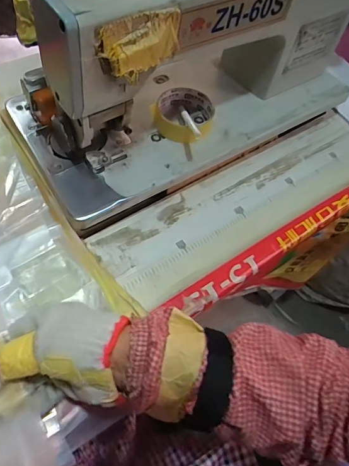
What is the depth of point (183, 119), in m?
0.51
